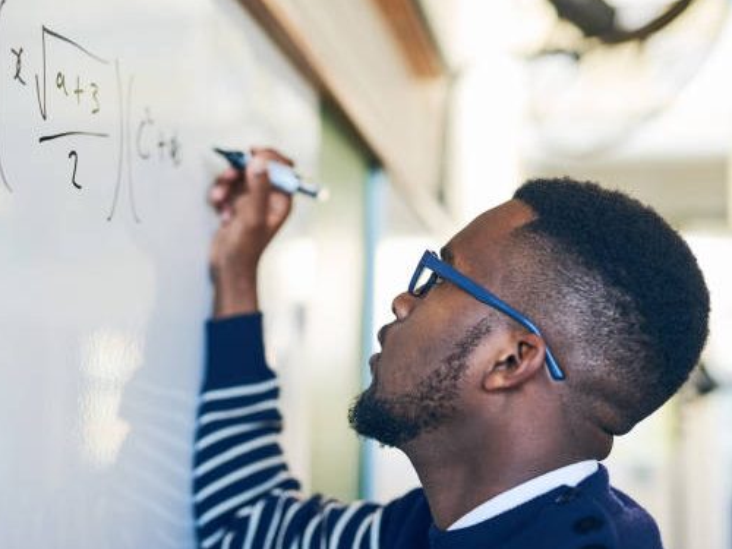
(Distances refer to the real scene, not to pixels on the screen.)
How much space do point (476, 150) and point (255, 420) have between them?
203 cm

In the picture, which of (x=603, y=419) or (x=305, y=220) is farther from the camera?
(x=305, y=220)

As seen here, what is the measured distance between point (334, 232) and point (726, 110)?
2779 millimetres

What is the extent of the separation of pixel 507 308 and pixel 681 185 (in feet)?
13.9

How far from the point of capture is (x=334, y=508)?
116 centimetres

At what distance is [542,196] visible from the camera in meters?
1.04

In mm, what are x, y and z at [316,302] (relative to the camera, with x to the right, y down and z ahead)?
(-75, 43, 1606)

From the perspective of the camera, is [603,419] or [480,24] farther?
[480,24]

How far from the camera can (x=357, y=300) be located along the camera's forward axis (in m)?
1.96

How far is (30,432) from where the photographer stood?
29.5 inches

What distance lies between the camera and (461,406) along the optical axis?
99 centimetres

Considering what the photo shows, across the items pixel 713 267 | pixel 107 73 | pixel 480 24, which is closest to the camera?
pixel 107 73

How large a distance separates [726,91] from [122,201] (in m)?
3.50

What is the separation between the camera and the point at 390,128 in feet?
6.90

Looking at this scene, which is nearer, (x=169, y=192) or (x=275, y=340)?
(x=169, y=192)

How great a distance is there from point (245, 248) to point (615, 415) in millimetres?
419

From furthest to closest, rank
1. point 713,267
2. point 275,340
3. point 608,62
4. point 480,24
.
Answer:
1. point 713,267
2. point 480,24
3. point 608,62
4. point 275,340

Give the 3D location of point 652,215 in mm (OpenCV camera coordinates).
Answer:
(276, -56, 1021)

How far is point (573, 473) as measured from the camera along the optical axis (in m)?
0.97

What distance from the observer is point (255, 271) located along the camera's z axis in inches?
44.7

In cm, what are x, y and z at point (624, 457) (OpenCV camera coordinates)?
(122, 86, 499)

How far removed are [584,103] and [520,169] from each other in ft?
2.89

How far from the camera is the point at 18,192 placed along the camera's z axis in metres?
0.73
